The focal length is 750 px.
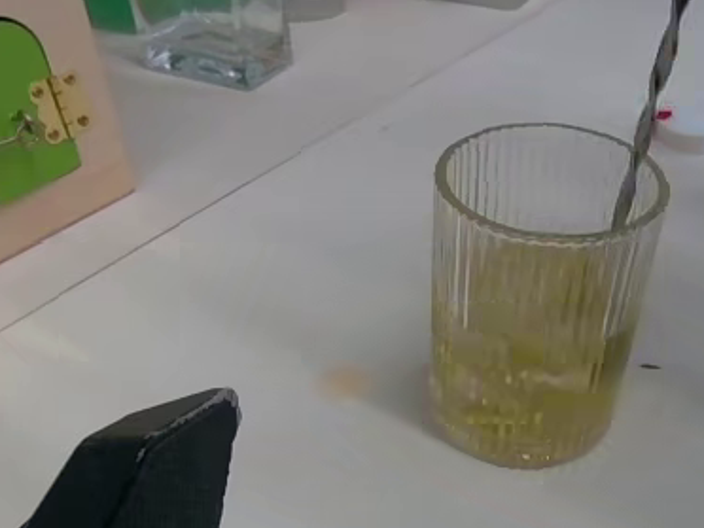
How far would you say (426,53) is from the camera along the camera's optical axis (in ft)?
1.720

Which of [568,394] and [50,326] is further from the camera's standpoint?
[50,326]

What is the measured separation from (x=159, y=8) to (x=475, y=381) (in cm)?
36.1

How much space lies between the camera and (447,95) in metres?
0.473

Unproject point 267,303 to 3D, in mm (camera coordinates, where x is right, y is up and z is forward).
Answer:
(-35, -17, 321)

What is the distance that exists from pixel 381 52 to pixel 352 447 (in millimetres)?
346

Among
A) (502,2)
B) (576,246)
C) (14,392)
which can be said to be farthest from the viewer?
(502,2)

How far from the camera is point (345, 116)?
0.457 meters

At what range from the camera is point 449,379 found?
0.238 m

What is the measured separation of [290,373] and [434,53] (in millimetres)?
313

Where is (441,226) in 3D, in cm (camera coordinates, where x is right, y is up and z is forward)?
(2.6, 1.1, 21.3)

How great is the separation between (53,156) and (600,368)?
25.8 cm

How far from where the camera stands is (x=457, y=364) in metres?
0.231

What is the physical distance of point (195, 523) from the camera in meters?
0.084

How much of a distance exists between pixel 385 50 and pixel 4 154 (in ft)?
0.923

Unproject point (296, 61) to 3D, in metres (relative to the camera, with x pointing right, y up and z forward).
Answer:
(-0.037, 0.136, 0.522)

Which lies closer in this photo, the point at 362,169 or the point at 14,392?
the point at 14,392

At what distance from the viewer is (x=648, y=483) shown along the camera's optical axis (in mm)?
232

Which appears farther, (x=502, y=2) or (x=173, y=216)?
(x=502, y=2)

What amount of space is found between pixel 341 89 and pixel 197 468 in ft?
1.379

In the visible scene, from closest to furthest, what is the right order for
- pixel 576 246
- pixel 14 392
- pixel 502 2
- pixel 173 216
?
pixel 576 246, pixel 14 392, pixel 173 216, pixel 502 2

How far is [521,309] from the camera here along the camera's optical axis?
0.212 m

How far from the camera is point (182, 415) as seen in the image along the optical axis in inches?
3.41
